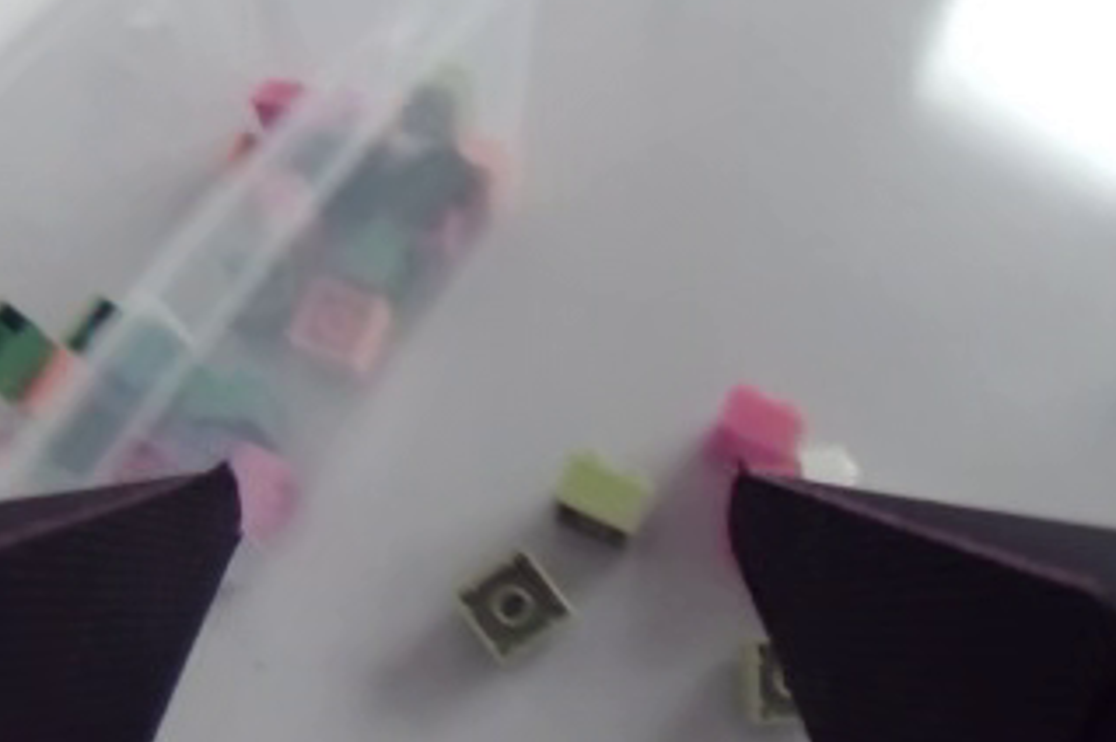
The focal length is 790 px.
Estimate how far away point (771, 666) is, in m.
0.242
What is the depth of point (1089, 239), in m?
0.350
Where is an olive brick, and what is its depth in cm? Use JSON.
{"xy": [516, 603], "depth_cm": 26.6}
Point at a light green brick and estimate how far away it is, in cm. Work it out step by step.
Position in the image: (599, 498)
Opposite edges: (559, 477), (637, 516)
Apparent size = sqrt((637 - 559)^2 + (516 - 477)^2) = 87 px
Real size: about 3.1 cm
Depth = focal length * real size / apparent size = 790 * 3.1 / 87 = 28.1 cm
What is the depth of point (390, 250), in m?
0.277
